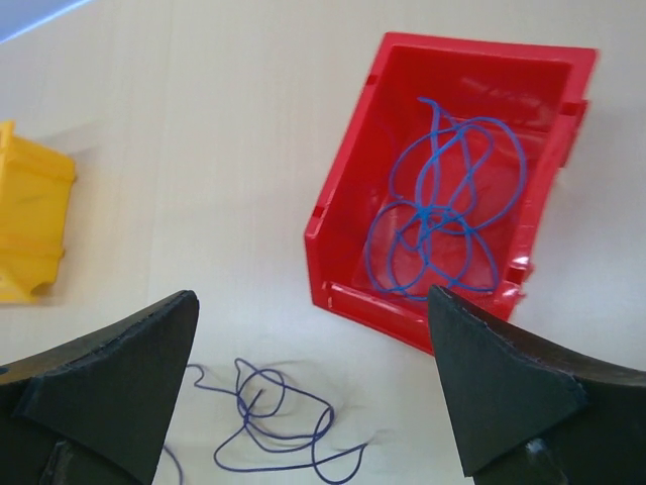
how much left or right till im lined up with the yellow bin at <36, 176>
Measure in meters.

0.296 m to the left

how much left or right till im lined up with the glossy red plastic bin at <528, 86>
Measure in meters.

0.123 m to the right

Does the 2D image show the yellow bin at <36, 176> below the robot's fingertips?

no

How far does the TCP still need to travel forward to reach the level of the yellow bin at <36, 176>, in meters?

~0.241 m

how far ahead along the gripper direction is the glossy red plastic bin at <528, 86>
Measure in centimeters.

~13.4 cm

